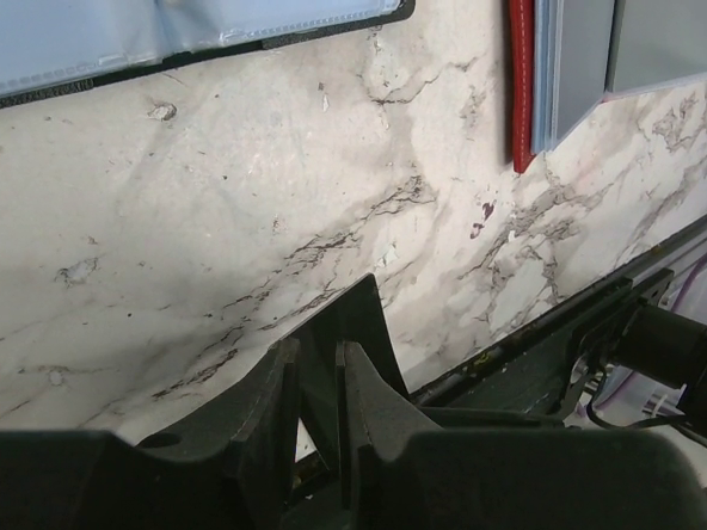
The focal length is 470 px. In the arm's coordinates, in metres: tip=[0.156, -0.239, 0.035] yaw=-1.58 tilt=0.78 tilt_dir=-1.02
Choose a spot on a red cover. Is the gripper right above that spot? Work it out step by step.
Red cover: pixel (520, 42)
Spot straight below the gripper: (274, 319)
Error right in the image ≈ 0.109 m
Error up in the image ≈ 0.087 m
Image right, in the arm's axes = (cos(yaw), sin(yaw)) = (cos(-1.58), sin(-1.58)) = (-0.009, -1.000)
Image up, in the arm's axes = (-sin(yaw), cos(yaw)) = (1.000, -0.009)
Move = error right × image right + error up × image up = 0.109 × (-0.009, -1.000) + 0.087 × (1.000, -0.009) = (0.086, -0.110) m
Goal = tip + move = (0.156, -0.239) + (0.086, -0.110) = (0.242, -0.349) m
Length of the move = √(0.086² + (-0.110)²) = 0.140 m
Lined up (within 0.02 m)? 0.140 ≥ 0.02, so no
